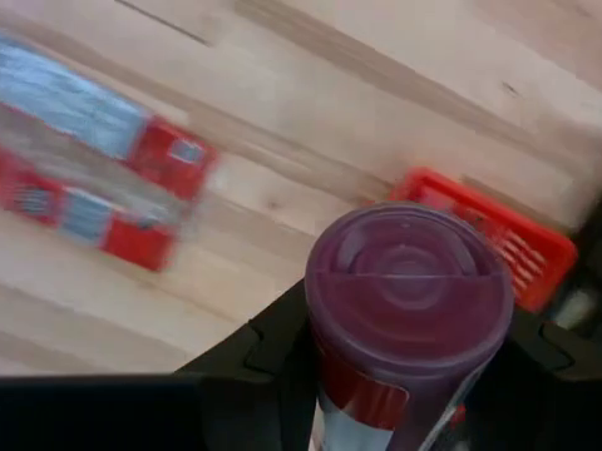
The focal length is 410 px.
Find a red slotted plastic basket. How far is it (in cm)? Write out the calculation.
Position in the image: (537, 249)
Edge pixels: (418, 169), (558, 284)
Size in pixels = √((558 − 418)² + (284 − 169)²) = 181 px
Actual size ≈ 11.8 cm
Distance = focal length × actual size / size in pixels = 410 × 11.8 / 181 = 26.7 cm
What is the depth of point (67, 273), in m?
0.301
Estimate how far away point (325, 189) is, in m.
0.284
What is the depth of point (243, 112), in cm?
26.5
